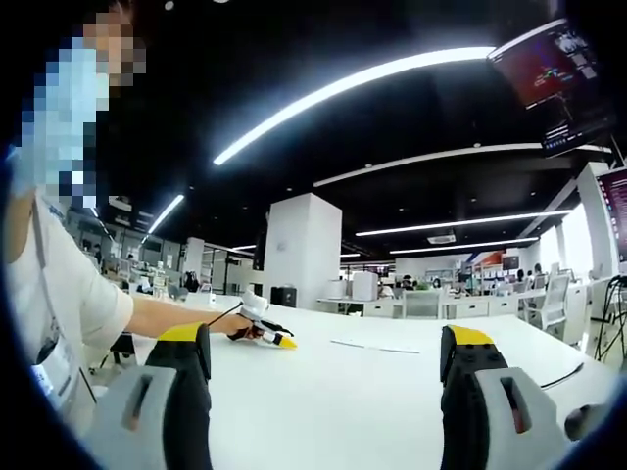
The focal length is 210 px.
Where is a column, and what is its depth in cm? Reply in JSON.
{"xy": [304, 244], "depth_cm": 345.3}
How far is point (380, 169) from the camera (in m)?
3.14
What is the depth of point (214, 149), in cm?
261.9
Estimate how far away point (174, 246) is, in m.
5.43
